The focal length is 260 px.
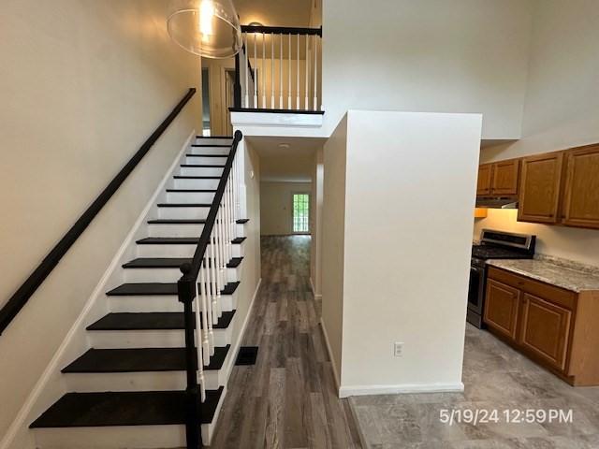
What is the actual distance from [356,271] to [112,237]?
208cm

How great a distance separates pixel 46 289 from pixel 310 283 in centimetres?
377

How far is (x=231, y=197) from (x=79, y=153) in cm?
119

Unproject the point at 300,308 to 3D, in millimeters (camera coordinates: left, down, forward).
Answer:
(-21, 1231, 3783)

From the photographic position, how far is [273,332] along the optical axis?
10.1 ft

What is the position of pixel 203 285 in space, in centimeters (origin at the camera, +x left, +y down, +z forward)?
(62, 40, 167)

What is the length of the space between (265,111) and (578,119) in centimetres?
329

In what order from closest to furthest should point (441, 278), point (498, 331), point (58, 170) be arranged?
point (58, 170)
point (441, 278)
point (498, 331)

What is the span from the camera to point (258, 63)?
19.8ft

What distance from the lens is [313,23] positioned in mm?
4637

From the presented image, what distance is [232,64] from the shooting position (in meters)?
6.05

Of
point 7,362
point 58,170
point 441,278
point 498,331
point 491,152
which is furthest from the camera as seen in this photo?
point 491,152

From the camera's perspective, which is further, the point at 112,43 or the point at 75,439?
the point at 112,43

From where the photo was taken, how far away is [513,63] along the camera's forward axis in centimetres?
321

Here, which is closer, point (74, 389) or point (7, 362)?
point (7, 362)

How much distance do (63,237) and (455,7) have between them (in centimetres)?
461

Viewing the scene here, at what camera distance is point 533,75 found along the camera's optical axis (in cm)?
312

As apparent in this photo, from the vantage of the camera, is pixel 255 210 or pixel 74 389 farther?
pixel 255 210

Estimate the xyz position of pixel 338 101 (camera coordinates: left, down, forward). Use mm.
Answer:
(-485, -1538, 3217)

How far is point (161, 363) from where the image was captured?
5.95ft

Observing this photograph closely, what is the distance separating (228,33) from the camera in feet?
5.91

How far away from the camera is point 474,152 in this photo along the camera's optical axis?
6.27 ft

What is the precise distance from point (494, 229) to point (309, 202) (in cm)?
743
